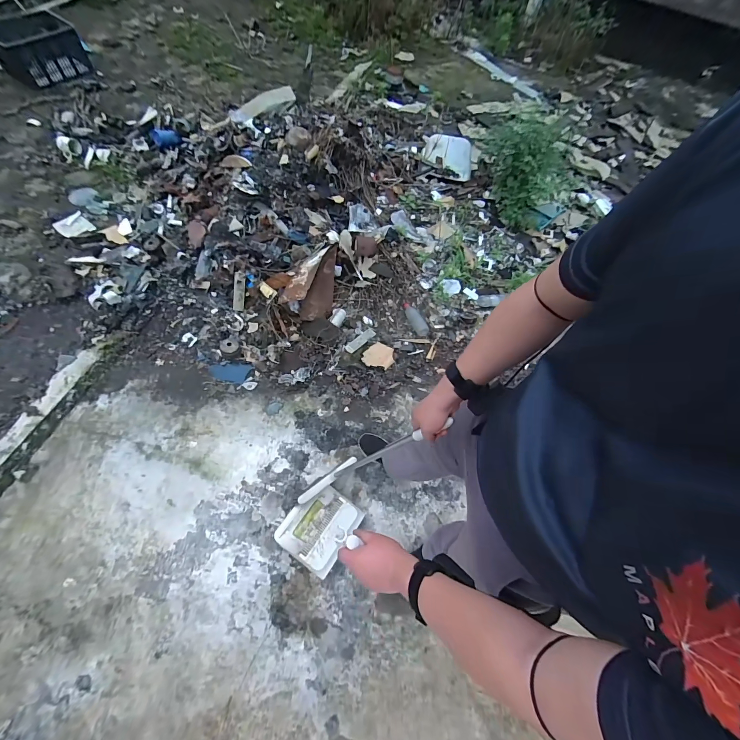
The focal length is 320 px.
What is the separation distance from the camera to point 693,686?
167 mm

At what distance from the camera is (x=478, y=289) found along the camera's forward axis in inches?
80.24

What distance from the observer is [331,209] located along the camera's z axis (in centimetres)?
208.8

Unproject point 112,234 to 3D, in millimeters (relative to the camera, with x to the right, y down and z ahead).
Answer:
(-1601, -840, 2005)

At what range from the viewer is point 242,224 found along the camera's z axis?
186.6 cm

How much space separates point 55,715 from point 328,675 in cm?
86.9

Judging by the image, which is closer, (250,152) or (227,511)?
(227,511)

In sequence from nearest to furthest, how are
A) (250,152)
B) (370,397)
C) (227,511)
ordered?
(227,511), (370,397), (250,152)

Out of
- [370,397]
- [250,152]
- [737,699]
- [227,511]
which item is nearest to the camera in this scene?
[737,699]

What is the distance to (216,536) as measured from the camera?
1276mm

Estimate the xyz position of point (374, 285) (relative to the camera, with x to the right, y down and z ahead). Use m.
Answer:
(0.030, -0.511, 1.950)

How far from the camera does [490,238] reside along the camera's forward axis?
229.8 centimetres

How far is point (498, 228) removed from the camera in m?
2.371

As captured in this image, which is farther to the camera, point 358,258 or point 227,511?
point 358,258

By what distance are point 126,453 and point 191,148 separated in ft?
6.826

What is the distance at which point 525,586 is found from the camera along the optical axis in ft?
1.594

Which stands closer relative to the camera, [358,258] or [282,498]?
[282,498]

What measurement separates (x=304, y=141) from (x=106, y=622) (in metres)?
2.646

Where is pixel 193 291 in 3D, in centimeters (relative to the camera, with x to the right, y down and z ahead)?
(-97.7, -43.4, 178.6)

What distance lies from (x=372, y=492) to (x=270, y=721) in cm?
78.8

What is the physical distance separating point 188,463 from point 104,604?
0.522 m

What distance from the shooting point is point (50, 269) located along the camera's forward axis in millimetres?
1850

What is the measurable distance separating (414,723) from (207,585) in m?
0.858
